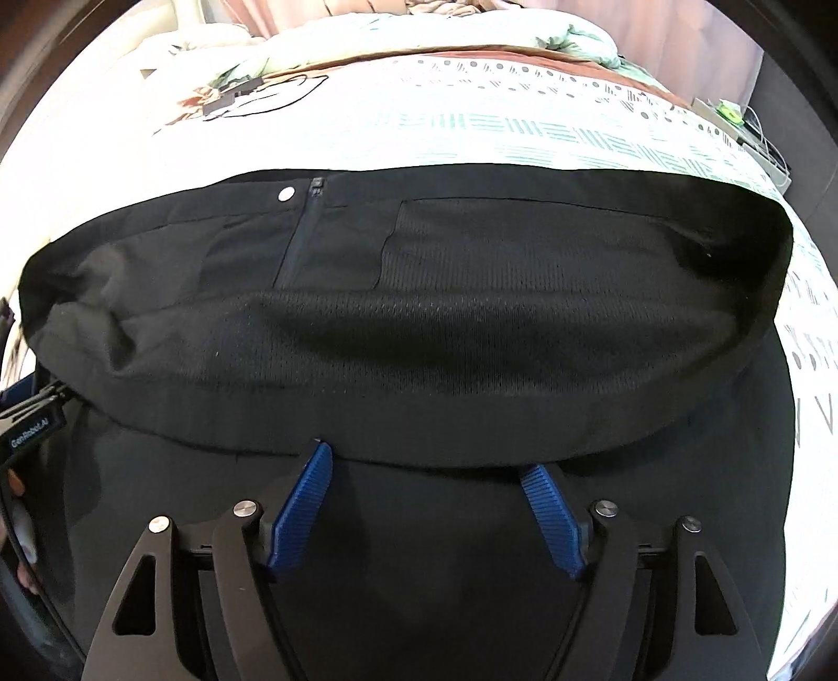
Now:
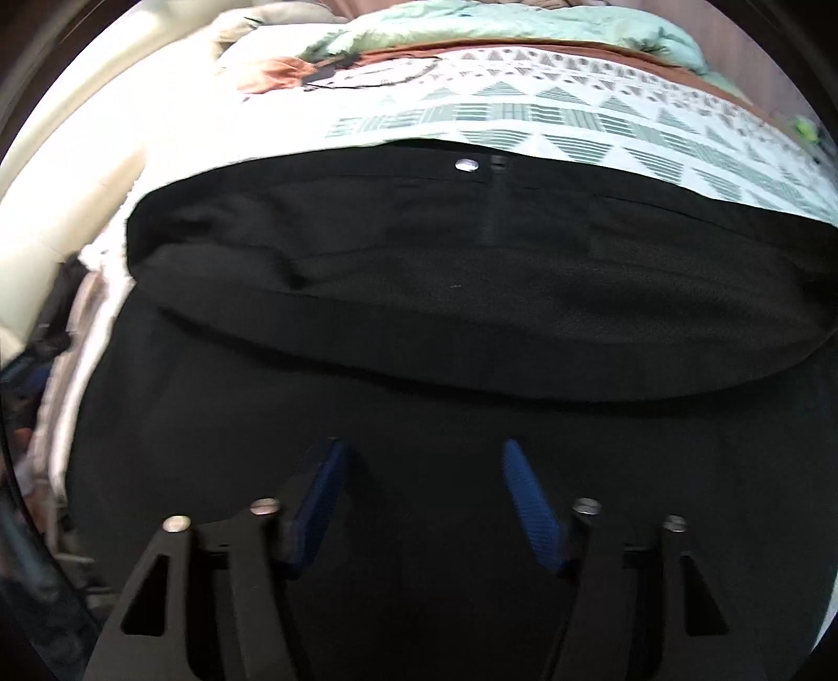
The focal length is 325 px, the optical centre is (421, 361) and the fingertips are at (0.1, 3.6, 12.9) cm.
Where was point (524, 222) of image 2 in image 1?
[326, 245]
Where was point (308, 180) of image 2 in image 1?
[156, 228]
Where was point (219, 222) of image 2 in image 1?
[95, 276]
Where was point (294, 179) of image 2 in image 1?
[146, 228]
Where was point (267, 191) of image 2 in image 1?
[125, 242]
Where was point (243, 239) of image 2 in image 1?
[104, 297]
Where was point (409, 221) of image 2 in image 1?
[225, 262]
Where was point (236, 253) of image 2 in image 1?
[93, 317]
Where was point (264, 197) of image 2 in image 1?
[123, 249]
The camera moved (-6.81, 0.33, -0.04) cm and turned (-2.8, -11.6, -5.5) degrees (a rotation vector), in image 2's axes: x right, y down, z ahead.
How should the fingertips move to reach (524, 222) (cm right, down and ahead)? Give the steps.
Match in image 1: (326, 245)
Lens distortion: too large to triangulate
Depth by eye ~ 16.2 cm
Right of the camera ~ 5.7 cm
Down from the camera ~ -7.7 cm
From the fingertips = (right, down, depth) - fingertips = (5.7, -7.7, 16.2) - (0.1, 3.6, 12.9) = (5.6, -11.3, 3.3) cm
Between the fingers? no
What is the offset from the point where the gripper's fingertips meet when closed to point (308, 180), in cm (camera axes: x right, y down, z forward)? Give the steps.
Match in image 1: (156, 228)
Lens distortion: too large to triangulate
Depth by eye ~ 18.2 cm
Right of the camera ~ -7.5 cm
Down from the camera ~ -12.0 cm
From the fingertips = (right, down, depth) - fingertips = (-7.5, -12.0, 18.2) - (0.1, 3.6, 12.9) = (-7.6, -15.6, 5.3) cm
Between the fingers? no
